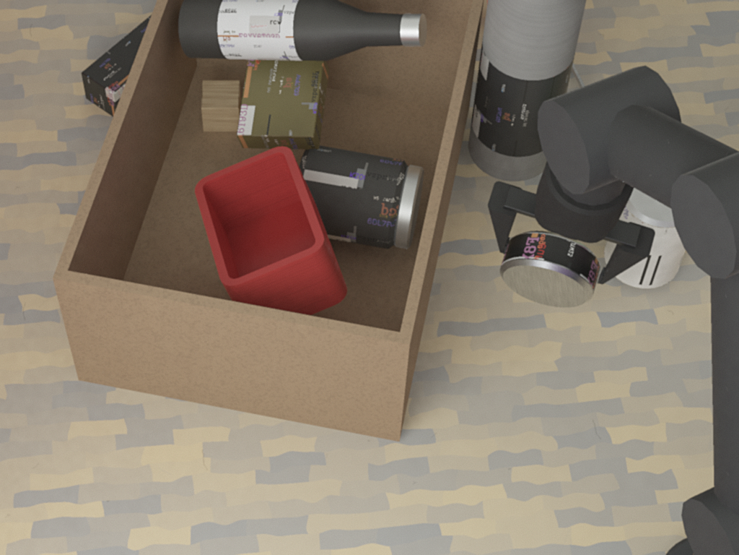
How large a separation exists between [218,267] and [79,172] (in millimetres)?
298

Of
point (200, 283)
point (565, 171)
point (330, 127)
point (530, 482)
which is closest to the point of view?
point (565, 171)

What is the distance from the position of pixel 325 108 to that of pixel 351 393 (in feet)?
1.253

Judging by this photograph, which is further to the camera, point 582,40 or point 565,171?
point 582,40

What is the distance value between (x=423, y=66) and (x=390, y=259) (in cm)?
20.8

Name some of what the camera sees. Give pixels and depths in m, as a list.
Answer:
- jar (364,196): 1.427 m
- bin (268,233): 1.410 m

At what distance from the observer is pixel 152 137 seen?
1476 millimetres

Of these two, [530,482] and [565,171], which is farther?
[530,482]

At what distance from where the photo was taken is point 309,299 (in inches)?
51.86

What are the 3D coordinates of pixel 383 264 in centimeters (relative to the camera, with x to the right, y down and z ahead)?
(1.4, -1.3, 148.2)

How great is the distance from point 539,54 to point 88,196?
0.424 metres

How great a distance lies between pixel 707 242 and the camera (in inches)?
39.11

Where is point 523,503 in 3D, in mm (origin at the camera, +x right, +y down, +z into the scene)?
(136, 199, 1350)

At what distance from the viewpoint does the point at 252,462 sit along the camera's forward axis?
4.473 ft

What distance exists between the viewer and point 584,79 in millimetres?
1625

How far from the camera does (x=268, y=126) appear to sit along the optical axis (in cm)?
144.1

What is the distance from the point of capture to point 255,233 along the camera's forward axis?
1.415 meters

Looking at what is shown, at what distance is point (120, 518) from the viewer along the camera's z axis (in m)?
1.330
